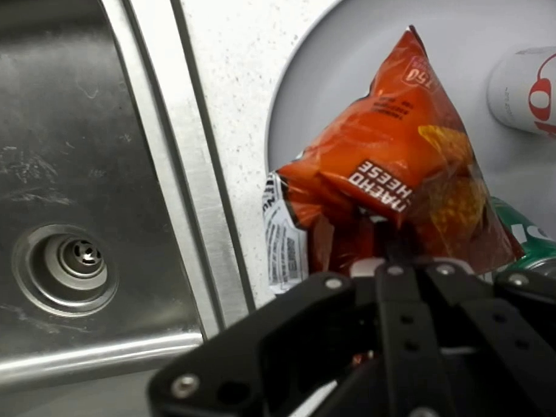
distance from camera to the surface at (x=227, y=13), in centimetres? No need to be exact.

Estimated at 32 centimetres.

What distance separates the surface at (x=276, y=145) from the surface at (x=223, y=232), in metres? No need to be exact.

Roughly 0.08 metres in a straight line.

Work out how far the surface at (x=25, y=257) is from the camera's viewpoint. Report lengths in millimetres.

Somewhere near 514 millimetres.

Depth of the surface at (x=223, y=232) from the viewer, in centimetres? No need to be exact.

That's 36 centimetres.

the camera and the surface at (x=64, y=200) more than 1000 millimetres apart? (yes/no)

no

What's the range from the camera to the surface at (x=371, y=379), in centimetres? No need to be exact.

Looks like 9 centimetres.

